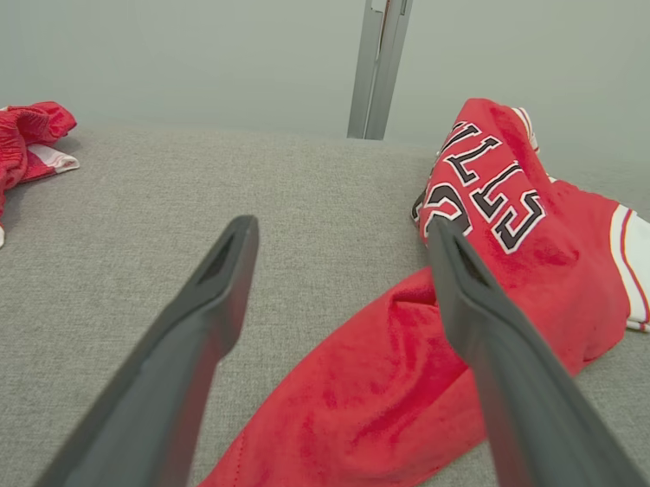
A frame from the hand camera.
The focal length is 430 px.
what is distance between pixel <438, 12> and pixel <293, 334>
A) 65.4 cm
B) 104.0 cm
A) 65.4 cm
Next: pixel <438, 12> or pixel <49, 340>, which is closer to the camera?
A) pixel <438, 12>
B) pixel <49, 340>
B) pixel <49, 340>
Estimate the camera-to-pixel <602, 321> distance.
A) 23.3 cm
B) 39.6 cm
A) 23.3 cm
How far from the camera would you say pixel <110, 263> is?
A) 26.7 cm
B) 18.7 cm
A) 26.7 cm
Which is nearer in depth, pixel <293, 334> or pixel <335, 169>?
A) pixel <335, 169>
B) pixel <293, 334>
B) pixel <293, 334>
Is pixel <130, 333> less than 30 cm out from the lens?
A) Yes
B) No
A) Yes
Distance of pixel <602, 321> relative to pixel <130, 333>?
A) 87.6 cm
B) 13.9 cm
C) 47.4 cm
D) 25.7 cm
D) 25.7 cm
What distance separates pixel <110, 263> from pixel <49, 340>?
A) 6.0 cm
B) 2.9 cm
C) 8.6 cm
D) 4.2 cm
A) 6.0 cm
